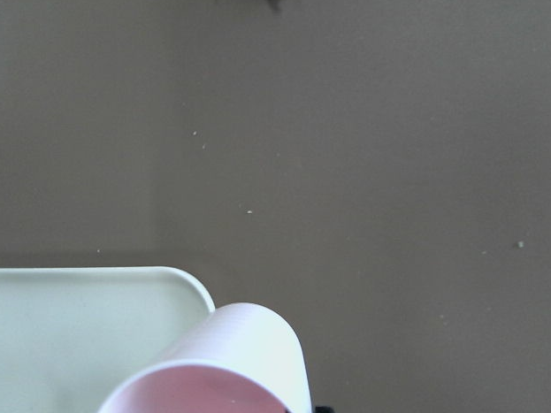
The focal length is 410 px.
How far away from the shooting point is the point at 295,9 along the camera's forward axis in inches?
9.41

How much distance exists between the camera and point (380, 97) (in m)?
0.23

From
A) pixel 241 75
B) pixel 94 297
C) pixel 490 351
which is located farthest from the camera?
pixel 94 297

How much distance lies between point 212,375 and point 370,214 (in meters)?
0.12

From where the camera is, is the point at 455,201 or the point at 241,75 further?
the point at 241,75

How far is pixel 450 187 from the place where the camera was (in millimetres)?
222

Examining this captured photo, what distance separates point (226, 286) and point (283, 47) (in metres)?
0.15

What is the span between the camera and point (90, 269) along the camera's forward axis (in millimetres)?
267

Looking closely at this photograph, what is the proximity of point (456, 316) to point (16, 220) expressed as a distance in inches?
11.29

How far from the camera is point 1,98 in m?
0.28

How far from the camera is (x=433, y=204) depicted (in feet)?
0.73

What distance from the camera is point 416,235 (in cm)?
22.6

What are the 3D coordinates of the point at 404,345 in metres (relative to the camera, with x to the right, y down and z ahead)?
(0.072, 0.077, 0.227)

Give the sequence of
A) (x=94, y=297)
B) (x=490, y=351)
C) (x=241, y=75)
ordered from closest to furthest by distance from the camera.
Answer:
(x=490, y=351), (x=241, y=75), (x=94, y=297)

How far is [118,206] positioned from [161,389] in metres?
0.13

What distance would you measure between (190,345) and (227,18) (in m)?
0.19

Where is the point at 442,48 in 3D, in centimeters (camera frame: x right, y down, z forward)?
(9.1, -8.6, 22.2)

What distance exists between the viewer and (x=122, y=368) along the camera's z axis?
0.26 metres

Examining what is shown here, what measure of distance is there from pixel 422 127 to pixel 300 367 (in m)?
0.14

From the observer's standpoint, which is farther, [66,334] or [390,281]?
[66,334]

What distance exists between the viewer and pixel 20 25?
0.915 ft

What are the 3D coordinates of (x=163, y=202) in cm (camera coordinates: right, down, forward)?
(-7.1, -0.3, 25.7)

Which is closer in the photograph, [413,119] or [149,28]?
[413,119]
